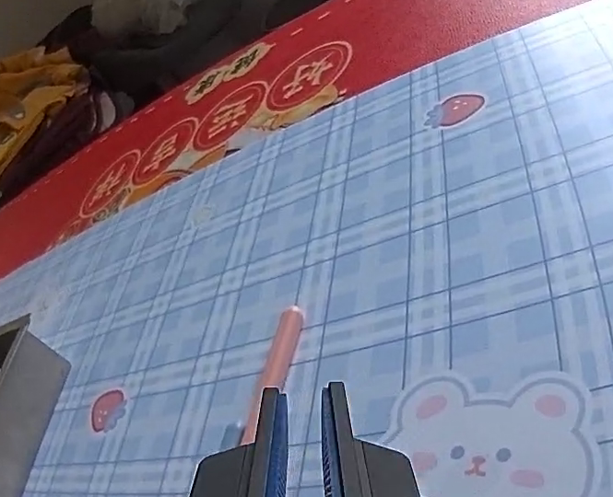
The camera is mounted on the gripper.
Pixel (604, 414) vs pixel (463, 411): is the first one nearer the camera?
Yes
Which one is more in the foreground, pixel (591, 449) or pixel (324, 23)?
Pixel (591, 449)
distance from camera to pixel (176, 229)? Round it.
35 centimetres
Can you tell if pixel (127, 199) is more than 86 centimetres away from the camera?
No
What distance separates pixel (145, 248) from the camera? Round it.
36 centimetres
